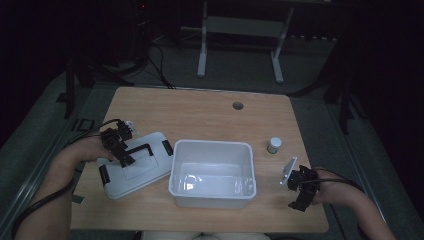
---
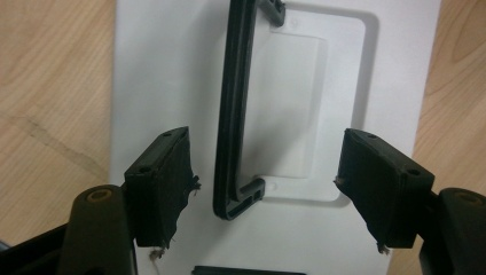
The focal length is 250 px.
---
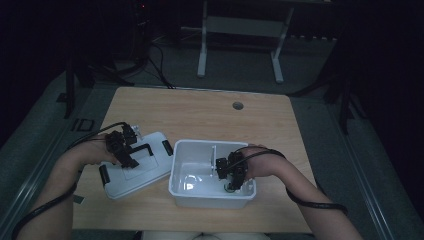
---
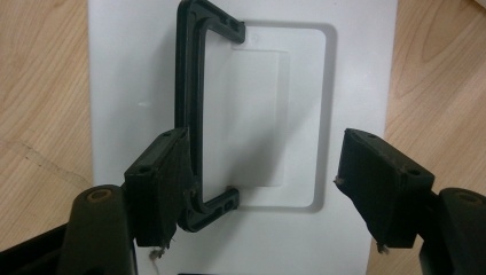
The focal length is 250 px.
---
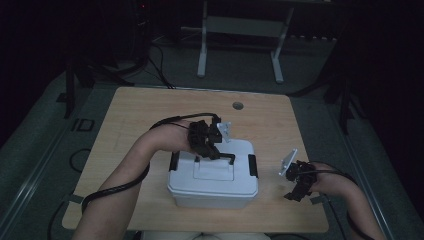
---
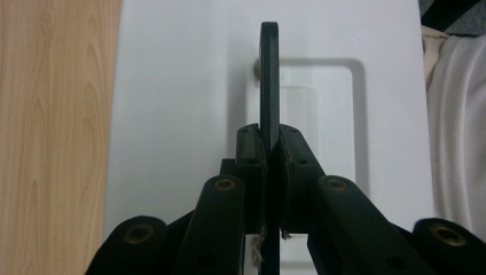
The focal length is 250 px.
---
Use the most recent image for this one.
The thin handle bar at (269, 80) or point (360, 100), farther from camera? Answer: Point (360, 100).
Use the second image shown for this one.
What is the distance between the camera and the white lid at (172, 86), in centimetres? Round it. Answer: Roughly 14 centimeters.
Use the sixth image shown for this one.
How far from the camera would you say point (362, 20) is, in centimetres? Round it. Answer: Roughly 17 centimeters.
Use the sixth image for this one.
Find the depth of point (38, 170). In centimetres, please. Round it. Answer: Roughly 30 centimeters.
